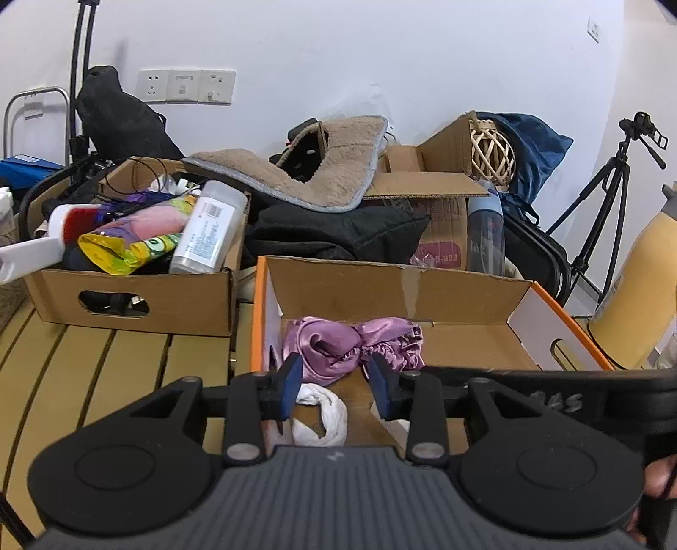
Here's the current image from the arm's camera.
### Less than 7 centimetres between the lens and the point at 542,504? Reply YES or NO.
YES

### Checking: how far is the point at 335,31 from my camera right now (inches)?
About 23.4 inches from the camera.

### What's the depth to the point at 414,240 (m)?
Roughly 0.368 metres from the viewpoint.

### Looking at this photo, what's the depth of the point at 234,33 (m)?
Maybe 0.552 metres.

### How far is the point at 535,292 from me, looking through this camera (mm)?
It's 335 millimetres away.

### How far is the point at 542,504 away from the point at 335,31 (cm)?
I get 86.1 centimetres.

